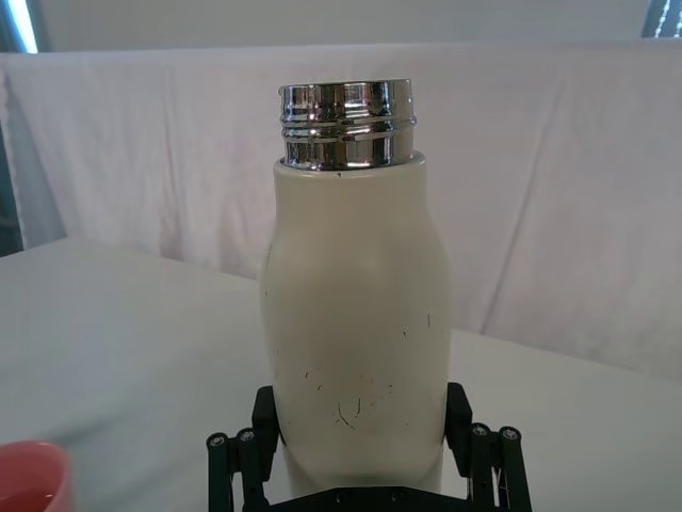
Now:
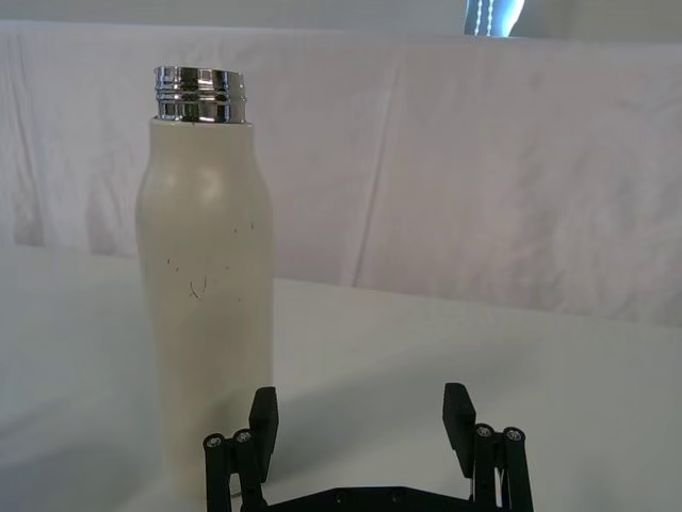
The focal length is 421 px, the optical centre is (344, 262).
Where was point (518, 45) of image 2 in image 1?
out of view
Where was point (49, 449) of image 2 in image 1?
out of view
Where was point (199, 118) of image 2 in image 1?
moved
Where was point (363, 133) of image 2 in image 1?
[510, 161]
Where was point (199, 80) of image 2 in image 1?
moved
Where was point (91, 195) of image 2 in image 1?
[223, 212]
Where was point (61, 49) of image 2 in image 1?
[203, 75]
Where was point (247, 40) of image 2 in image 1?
[382, 57]
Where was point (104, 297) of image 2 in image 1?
[231, 326]
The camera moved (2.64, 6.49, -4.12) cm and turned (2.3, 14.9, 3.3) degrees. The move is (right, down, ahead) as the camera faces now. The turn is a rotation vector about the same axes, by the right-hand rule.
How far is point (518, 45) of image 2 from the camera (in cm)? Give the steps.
Same point in image 1: out of view, so can't triangulate
Depth ≈ 47.7 cm
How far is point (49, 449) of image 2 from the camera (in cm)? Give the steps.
Same point in image 1: out of view, so can't triangulate
Depth ≈ 26.4 cm
